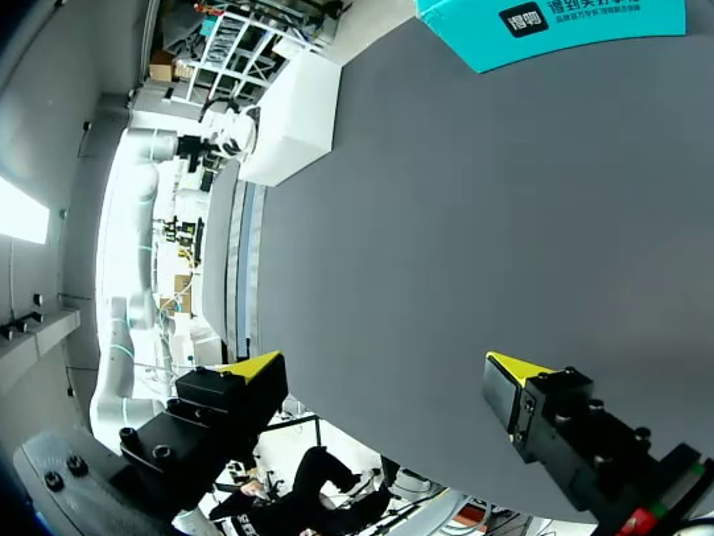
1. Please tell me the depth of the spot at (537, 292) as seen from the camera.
281 mm.
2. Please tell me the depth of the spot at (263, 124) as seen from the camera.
714 mm.
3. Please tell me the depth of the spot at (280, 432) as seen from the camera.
2851 mm.
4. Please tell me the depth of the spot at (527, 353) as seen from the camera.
284 mm.
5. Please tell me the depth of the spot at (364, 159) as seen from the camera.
553 mm.
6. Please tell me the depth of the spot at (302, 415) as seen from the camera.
1974 mm.
